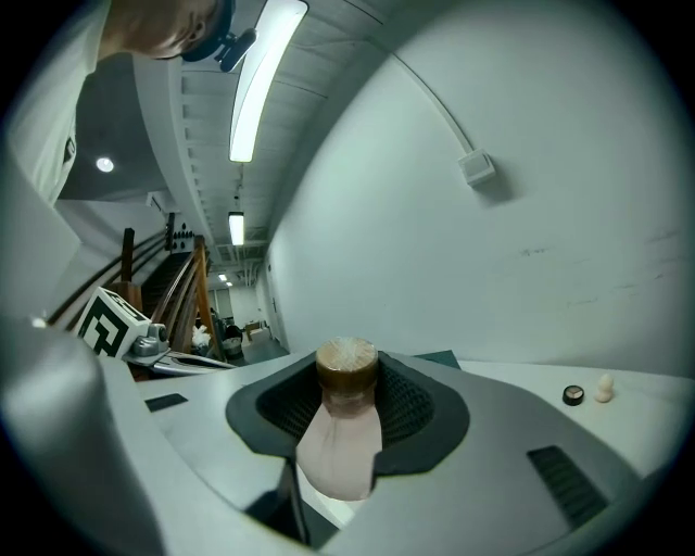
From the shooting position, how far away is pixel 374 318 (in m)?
0.838

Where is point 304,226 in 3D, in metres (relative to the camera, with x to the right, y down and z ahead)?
(-0.407, -0.446, 1.461)

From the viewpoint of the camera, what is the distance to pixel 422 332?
1.980 ft

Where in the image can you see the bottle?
[345, 407]

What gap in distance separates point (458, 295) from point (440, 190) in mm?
354

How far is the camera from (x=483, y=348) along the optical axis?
0.414 metres

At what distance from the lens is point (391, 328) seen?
0.741 meters

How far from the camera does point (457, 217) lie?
0.448 metres

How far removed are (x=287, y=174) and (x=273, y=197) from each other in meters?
0.553

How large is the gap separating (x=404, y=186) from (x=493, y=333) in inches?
23.79

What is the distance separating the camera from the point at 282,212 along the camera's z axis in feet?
6.705

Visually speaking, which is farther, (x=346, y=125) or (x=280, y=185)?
(x=280, y=185)

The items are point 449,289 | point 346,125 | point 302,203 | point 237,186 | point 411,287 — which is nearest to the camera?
point 449,289

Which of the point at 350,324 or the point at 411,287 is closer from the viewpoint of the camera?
the point at 411,287

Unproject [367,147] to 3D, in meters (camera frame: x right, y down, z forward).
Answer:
(0.094, -0.639, 0.703)

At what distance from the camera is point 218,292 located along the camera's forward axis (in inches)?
156.36

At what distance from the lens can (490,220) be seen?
0.370 meters

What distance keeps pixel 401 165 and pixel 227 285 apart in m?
5.142
